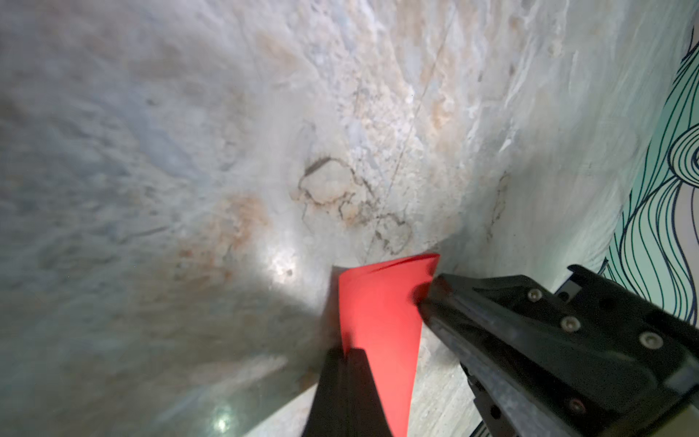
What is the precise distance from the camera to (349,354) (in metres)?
0.090

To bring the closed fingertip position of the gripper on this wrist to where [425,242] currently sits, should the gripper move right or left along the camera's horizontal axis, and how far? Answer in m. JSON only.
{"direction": "right", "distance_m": 0.037}

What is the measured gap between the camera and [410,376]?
140mm

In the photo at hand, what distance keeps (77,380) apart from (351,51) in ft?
0.321

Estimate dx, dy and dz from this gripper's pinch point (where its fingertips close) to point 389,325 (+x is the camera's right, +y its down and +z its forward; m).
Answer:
(0.020, -0.006, 0.018)

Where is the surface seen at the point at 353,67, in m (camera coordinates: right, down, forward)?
(0.002, -0.042, 0.071)

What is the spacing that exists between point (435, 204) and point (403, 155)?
1.25 inches

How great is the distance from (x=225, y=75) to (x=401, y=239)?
7.9cm

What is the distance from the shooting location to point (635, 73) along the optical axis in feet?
0.778

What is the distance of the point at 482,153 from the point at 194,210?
12.5 cm

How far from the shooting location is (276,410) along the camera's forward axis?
0.289 ft

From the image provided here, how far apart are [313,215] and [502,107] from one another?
11.1 cm

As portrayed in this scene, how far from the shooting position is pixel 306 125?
66mm

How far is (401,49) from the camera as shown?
0.078 metres

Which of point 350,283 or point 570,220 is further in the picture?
point 570,220

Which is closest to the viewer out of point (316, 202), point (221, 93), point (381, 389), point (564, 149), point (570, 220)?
point (221, 93)

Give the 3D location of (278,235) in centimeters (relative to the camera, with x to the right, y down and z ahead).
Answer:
(-1.9, 0.3, 7.0)

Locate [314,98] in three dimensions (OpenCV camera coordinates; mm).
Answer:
(-8, -31, 66)

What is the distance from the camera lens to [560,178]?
19.9 cm

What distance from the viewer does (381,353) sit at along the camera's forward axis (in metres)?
0.115

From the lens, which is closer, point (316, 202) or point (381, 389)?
point (316, 202)

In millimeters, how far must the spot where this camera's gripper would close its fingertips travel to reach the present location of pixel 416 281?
47

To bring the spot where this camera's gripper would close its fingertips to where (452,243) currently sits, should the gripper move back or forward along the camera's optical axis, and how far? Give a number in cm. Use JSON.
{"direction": "forward", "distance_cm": 3.2}

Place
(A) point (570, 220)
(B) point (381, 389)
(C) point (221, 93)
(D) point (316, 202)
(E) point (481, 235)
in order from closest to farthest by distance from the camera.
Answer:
(C) point (221, 93) → (D) point (316, 202) → (B) point (381, 389) → (E) point (481, 235) → (A) point (570, 220)

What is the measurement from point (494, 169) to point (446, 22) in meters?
0.076

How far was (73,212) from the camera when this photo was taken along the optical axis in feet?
0.148
